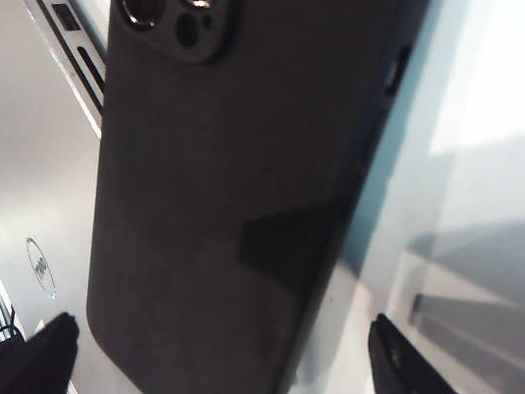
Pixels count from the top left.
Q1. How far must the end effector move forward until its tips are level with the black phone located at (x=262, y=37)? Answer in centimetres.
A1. 3.3 centimetres

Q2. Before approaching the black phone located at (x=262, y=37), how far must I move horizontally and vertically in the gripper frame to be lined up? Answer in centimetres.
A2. right by 0.7 centimetres, up by 5.3 centimetres

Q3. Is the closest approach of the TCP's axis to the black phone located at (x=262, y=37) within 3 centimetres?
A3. no

